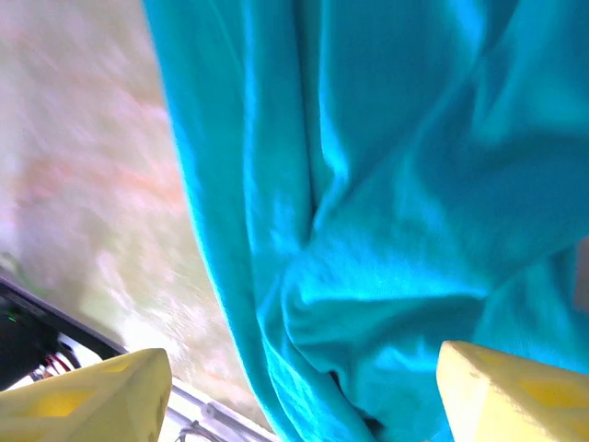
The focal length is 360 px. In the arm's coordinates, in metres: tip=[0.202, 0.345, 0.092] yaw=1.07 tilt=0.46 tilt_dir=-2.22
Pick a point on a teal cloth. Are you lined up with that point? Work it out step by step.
Teal cloth: pixel (385, 152)
Going straight down, the gripper lands at: (366, 266)
Gap right in the image ≈ 0.000 m
Gap up in the image ≈ 0.041 m
Image right, in the arm's axes = (cos(yaw), sin(yaw)) = (cos(1.07), sin(1.07)) = (0.480, 0.877)
Image up, in the arm's axes = (-sin(yaw), cos(yaw)) = (-0.877, 0.480)
Move = gap right × image right + gap up × image up = 0.000 × (0.480, 0.877) + 0.041 × (-0.877, 0.480) = (-0.036, 0.020) m
Goal = tip + move = (0.202, 0.345) + (-0.036, 0.020) = (0.166, 0.365) m
Distance to move = √((-0.036)² + 0.020²) = 0.041 m
Lined up (within 0.02 m)? 0.041 ≥ 0.02, so no
